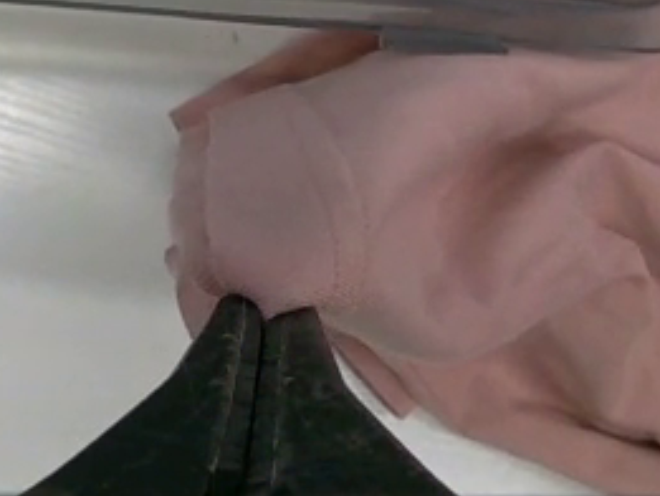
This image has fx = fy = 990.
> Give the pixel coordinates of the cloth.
column 630, row 226
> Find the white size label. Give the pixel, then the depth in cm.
Not in the image.
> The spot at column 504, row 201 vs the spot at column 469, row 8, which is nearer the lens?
The spot at column 469, row 8.
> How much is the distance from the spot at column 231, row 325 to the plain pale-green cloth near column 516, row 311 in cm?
No plain pale-green cloth visible.
